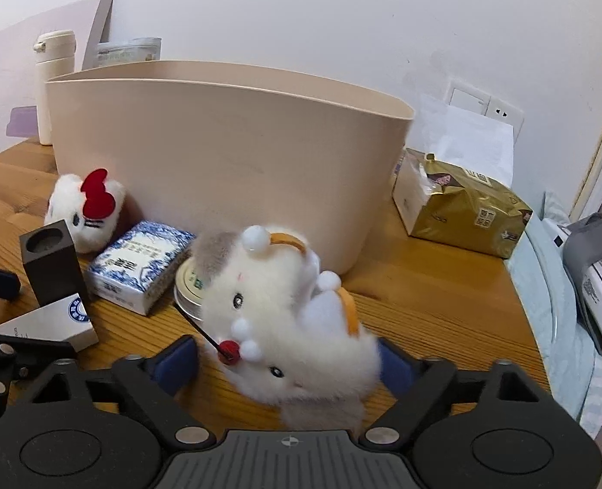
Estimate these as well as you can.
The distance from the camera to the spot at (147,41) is 425 mm.
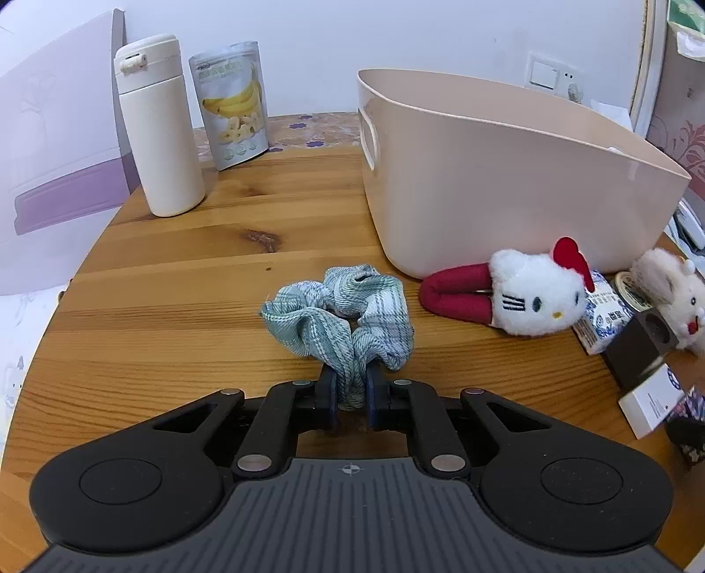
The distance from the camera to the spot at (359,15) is 419 mm.
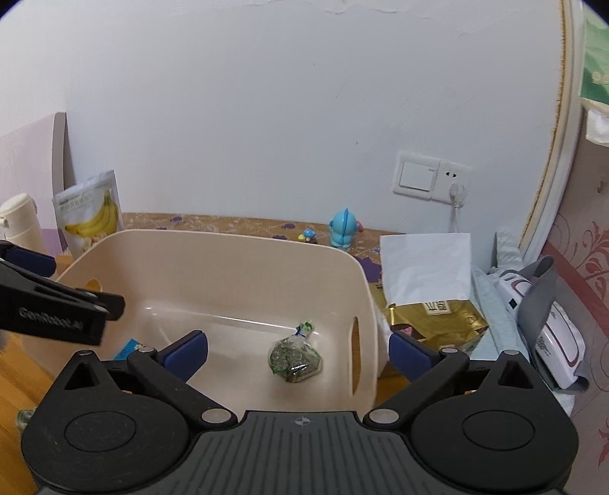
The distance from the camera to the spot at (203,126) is 483 mm.
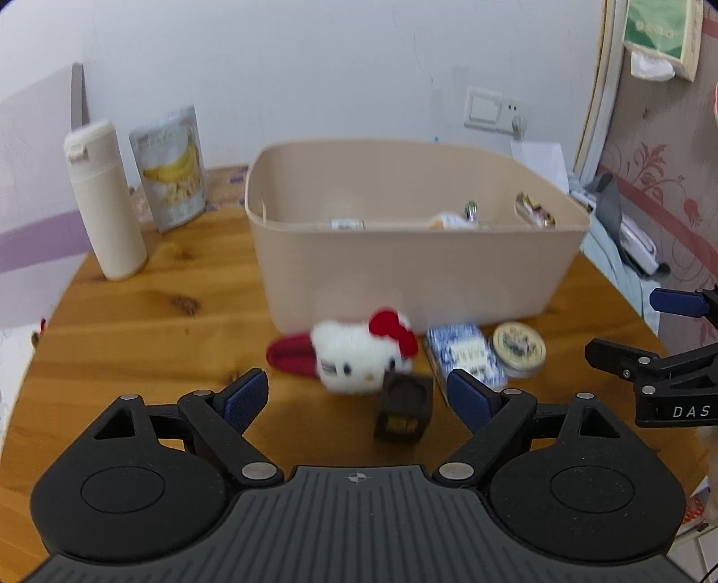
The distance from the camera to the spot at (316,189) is 368 mm.
